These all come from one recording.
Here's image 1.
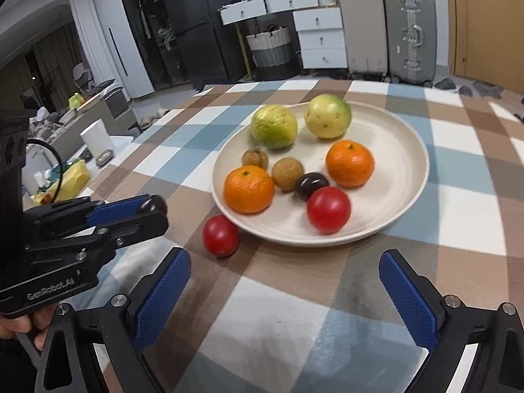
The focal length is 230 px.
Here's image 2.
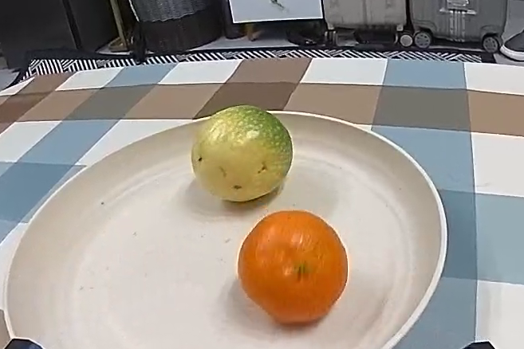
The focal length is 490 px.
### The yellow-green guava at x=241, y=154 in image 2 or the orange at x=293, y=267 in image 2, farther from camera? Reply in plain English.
Of the yellow-green guava at x=241, y=154 in image 2 and the orange at x=293, y=267 in image 2, the more remote from the camera is the yellow-green guava.

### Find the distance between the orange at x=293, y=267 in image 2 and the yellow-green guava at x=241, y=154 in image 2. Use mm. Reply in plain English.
The distance of the orange at x=293, y=267 in image 2 from the yellow-green guava at x=241, y=154 in image 2 is about 84 mm.

